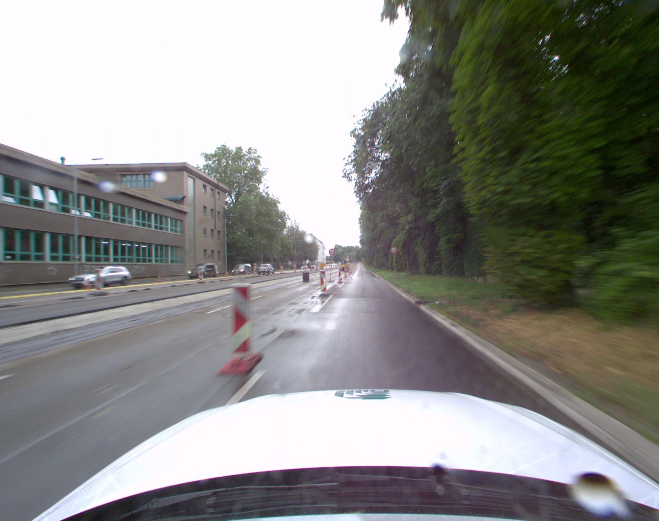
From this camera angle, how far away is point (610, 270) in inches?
210

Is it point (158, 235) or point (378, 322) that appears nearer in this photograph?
point (378, 322)

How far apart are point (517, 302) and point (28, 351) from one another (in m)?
10.1

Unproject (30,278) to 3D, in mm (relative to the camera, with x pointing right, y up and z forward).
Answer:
(-23563, -1415, 28854)

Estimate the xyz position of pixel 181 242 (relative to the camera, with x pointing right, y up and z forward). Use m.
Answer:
(-21.45, 2.63, 51.29)

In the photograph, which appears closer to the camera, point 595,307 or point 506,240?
point 595,307

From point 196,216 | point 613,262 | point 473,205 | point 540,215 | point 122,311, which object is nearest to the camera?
point 613,262

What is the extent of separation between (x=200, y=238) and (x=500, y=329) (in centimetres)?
5655

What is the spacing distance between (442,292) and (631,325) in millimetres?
8927

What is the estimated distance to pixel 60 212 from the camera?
31722 millimetres

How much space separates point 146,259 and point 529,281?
45.3m

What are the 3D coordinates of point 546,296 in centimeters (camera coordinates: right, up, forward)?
(468, -76, 682)

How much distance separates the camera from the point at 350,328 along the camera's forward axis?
7770 millimetres

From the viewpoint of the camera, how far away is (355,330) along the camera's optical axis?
293 inches

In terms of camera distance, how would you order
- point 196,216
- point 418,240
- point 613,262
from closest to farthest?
point 613,262 → point 418,240 → point 196,216

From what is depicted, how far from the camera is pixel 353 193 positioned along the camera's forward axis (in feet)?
96.5

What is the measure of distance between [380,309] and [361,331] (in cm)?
398

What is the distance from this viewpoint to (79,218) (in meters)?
33.6

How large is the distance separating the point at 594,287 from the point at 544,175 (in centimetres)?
291

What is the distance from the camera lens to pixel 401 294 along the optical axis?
1649 centimetres

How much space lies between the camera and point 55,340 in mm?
7177

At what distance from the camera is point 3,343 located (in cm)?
694
